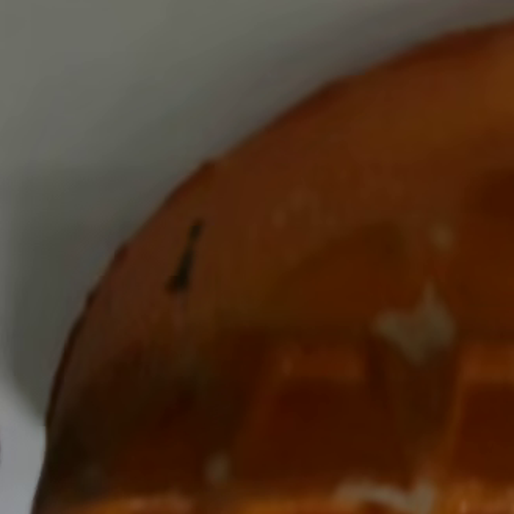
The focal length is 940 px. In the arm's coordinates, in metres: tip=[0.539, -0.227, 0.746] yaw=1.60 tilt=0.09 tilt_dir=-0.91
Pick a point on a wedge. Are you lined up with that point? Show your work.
Wedge: pixel (428, 293)
Where the gripper would land: (397, 398)
Gap right in the picture ≈ 0.004 m
Gap up in the picture ≈ 0.024 m
Picture right, in the arm's axes = (cos(yaw), sin(yaw)) = (cos(1.60), sin(1.60)) = (-0.029, 1.000)
Picture up, in the arm's axes = (-sin(yaw), cos(yaw)) = (-1.000, -0.029)
Move = gap right * picture right + gap up * picture up = 0.004 * (-0.029, 1.000) + 0.024 * (-1.000, -0.029) = (-0.024, 0.003) m
Goal = tip + move = (0.539, -0.227) + (-0.024, 0.003) = (0.515, -0.224) m
Distance to move = sqrt((-0.024)^2 + 0.003^2) = 0.024 m
Lined up (within 0.02 m)? 0.024 >= 0.02, so no
